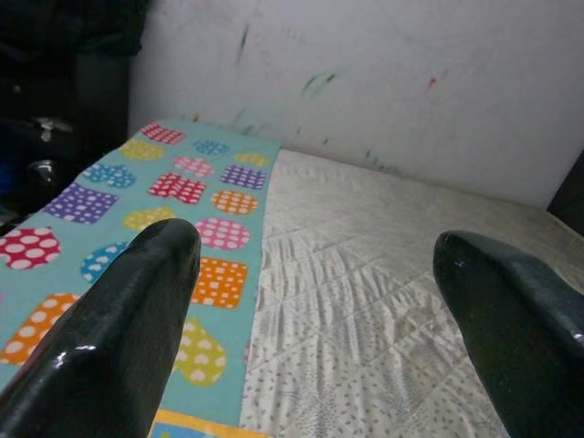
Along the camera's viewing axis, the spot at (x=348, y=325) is 0.677 m out.
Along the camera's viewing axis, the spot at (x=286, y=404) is 0.509 m out.
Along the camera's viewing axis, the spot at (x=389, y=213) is 1.161 m out.
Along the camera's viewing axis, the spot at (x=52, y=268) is 0.619 m out.
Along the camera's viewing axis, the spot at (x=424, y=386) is 0.595 m out.
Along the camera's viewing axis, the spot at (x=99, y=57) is 1.041 m out.
